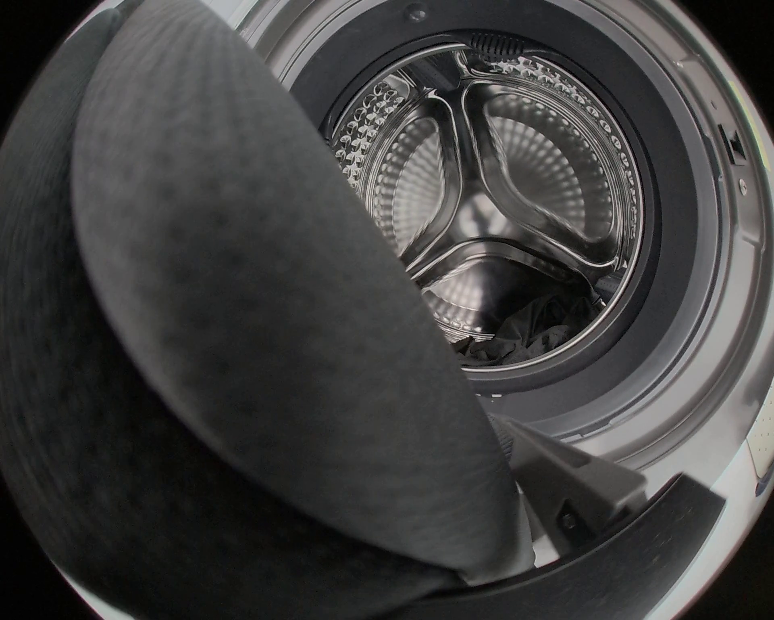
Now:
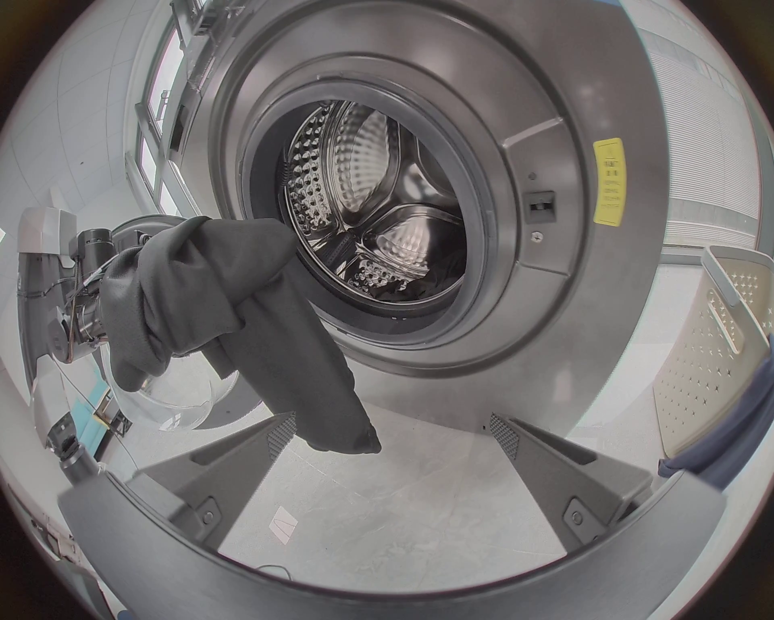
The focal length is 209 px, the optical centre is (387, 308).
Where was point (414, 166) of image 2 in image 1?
[478, 195]
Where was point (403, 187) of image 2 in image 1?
[458, 224]
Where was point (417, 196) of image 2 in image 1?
[475, 234]
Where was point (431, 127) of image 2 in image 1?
moved
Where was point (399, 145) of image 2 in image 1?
[460, 170]
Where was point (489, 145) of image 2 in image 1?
moved
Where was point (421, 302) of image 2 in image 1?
[526, 365]
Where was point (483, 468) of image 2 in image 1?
out of view
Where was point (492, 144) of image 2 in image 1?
moved
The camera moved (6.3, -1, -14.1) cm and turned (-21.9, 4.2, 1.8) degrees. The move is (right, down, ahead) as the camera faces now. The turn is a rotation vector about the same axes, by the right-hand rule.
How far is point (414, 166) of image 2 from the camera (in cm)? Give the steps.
Same point in image 1: (478, 195)
Lens distortion: too large to triangulate
Depth: about 36.0 cm
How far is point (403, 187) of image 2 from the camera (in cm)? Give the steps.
Same point in image 1: (458, 224)
Lens distortion: too large to triangulate
Depth: about 40.1 cm
